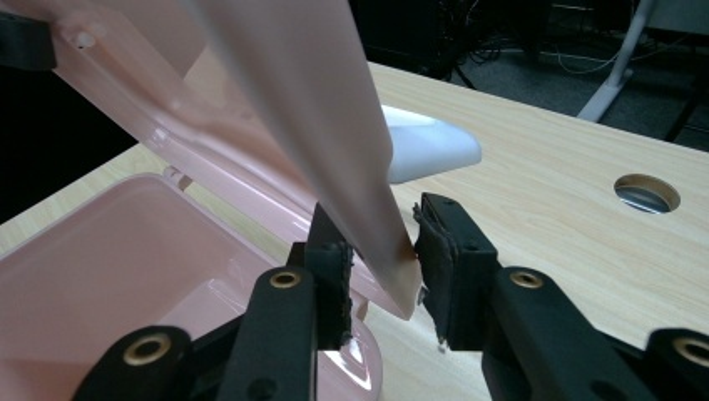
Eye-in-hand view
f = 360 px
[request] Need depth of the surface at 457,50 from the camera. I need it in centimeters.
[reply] 167.3 centimeters
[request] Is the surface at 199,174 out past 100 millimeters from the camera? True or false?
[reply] True
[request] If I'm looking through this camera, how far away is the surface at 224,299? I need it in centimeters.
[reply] 31.1 centimeters
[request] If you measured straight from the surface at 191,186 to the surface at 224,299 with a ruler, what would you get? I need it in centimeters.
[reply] 17.1 centimeters
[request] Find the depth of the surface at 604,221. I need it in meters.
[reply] 0.315 meters
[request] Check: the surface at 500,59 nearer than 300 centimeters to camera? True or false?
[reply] True
